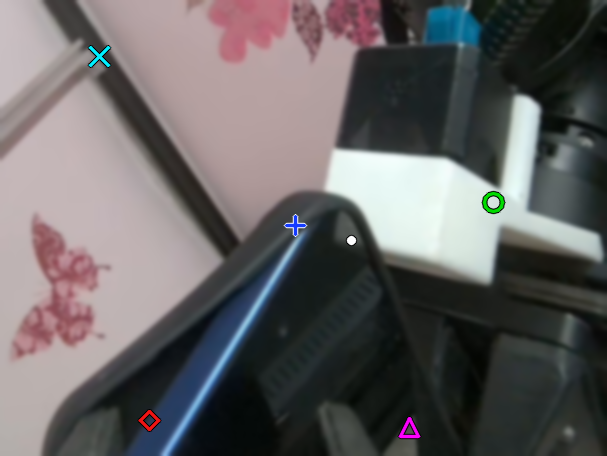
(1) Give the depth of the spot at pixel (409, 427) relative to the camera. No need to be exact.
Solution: 145 mm
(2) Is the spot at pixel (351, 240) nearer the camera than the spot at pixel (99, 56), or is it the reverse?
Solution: the spot at pixel (351, 240)
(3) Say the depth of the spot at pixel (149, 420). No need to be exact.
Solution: 91 mm
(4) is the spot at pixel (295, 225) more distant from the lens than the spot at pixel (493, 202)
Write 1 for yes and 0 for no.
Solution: 0
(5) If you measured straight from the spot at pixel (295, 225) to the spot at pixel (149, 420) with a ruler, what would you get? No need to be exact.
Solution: 39 mm
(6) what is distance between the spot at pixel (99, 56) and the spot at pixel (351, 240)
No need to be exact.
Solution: 829 mm
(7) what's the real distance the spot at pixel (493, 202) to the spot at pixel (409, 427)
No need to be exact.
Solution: 52 mm
